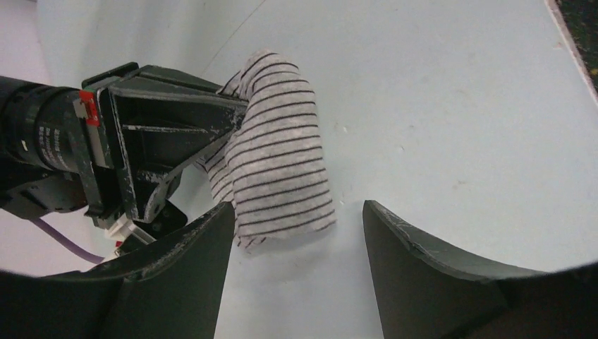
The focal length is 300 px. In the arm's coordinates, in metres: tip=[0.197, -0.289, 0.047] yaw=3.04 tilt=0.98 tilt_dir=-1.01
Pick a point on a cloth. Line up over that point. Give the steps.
Cloth: at (266, 171)
Spot straight below the gripper: (336, 196)
Error right in the image ~ -0.028 m
Error up in the image ~ 0.015 m
Image right, in the arm's axes = (cos(yaw), sin(yaw)) = (cos(3.04), sin(3.04)) = (-0.995, 0.101)
Image up, in the arm's axes = (-sin(yaw), cos(yaw)) = (-0.101, -0.995)
Move = error right * image right + error up * image up = -0.028 * (-0.995, 0.101) + 0.015 * (-0.101, -0.995) = (0.026, -0.018) m
New position = tip + move = (0.197, -0.289) + (0.026, -0.018) = (0.223, -0.307) m
Length of the move = sqrt(0.026**2 + (-0.018)**2) = 0.032 m
Lined up before the move (within 0.02 m)? 0.032 >= 0.02, so no
